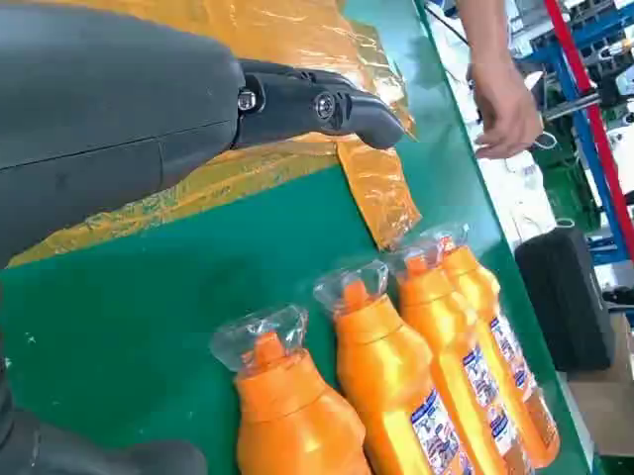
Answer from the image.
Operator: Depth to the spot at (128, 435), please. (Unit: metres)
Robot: 0.210 metres
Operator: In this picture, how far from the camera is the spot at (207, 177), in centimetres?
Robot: 29.8 centimetres
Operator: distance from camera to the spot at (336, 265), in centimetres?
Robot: 38.1 centimetres
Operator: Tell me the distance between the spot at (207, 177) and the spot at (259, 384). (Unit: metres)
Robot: 0.146 metres
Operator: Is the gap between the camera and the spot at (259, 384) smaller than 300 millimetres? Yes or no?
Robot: yes
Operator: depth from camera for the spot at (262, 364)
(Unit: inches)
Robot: 9.9 inches
